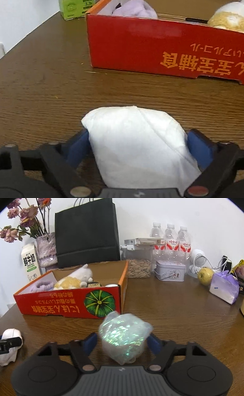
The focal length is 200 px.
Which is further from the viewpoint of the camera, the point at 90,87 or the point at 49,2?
the point at 49,2

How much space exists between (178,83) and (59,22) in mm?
295

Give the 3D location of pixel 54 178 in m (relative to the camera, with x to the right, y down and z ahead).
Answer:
(-0.026, 0.031, 0.071)

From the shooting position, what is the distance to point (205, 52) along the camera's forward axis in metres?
0.201

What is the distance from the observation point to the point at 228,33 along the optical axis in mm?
178

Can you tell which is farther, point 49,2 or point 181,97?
point 49,2

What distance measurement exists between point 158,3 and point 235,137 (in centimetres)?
32.3

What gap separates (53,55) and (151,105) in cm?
16.9

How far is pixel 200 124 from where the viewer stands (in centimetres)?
18.0

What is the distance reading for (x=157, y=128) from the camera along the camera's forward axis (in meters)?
0.142

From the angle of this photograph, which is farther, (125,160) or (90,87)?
(90,87)

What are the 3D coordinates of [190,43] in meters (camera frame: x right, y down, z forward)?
(0.072, -0.058, 0.199)

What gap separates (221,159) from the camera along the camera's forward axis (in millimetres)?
81

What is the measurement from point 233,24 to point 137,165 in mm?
206

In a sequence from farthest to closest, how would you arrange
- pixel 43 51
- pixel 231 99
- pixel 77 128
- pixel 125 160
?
pixel 43 51 > pixel 231 99 > pixel 77 128 > pixel 125 160

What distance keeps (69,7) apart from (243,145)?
0.391 metres

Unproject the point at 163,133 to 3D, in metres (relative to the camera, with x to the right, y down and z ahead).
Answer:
(0.029, 0.025, 0.139)

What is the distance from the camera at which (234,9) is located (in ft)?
0.785

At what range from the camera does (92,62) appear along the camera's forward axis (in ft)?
0.806

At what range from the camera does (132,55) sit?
225 mm

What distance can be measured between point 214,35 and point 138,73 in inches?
3.95

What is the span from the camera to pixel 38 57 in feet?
0.912

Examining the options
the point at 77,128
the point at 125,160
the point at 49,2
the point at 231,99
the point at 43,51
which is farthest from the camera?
the point at 49,2
